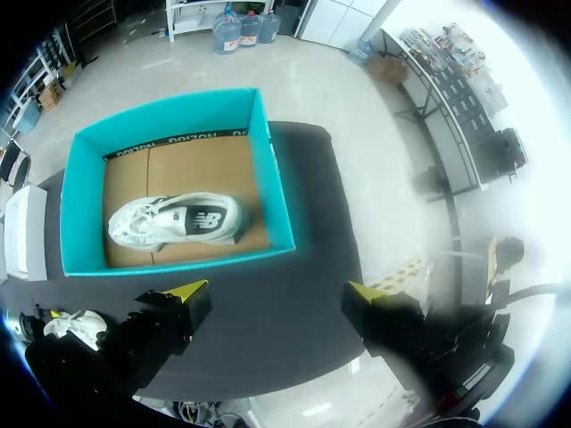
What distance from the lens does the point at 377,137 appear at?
5.215 ft

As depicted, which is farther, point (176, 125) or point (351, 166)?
point (351, 166)

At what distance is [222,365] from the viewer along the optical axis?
1.039ft

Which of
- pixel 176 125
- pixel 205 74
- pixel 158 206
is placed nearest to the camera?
pixel 158 206

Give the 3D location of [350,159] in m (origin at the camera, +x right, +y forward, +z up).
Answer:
(0.585, 1.444, 0.465)

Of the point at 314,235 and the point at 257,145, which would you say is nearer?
the point at 257,145

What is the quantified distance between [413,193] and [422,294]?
107.4 cm

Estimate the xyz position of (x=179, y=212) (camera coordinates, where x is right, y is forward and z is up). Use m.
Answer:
(-0.165, 0.281, 0.004)

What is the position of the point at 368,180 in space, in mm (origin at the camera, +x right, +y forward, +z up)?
(745, 1451, 291)

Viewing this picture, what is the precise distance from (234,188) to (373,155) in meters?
1.56

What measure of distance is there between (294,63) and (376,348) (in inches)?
88.75

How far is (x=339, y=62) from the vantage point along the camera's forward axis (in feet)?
5.70

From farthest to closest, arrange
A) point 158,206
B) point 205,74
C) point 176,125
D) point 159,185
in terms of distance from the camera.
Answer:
point 205,74, point 159,185, point 176,125, point 158,206

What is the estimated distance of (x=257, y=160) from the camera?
361 millimetres

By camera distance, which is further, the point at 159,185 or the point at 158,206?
the point at 159,185

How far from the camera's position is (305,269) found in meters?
0.40

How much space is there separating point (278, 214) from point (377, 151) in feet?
5.54

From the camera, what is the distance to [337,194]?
454 mm

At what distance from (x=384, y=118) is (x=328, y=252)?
2.05 metres

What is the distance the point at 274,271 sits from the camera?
0.39 m

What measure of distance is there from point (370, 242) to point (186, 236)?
1395 millimetres

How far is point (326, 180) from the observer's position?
0.45 m

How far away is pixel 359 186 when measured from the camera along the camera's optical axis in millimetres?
1416
